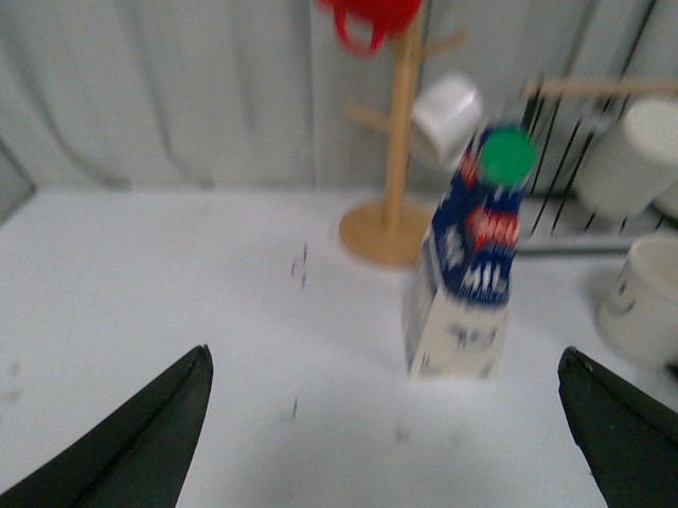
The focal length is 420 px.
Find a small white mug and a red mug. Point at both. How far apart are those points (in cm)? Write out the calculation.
Small white mug: pixel (639, 312), depth: about 34.4 cm
Red mug: pixel (389, 16), depth: about 32.0 cm
Gap in the image plane: about 31.0 cm
Depth gap = 34.4 - 32.0 = 2.4 cm
Distance = sqrt(gap in the image plane^2 + depth gap^2) = sqrt(31.0^2 + 2.4^2) = 31.1 cm
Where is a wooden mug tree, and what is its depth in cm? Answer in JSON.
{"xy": [382, 232], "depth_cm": 49.8}
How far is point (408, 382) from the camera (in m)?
0.358
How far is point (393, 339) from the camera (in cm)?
39.5
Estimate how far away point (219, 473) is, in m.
0.299
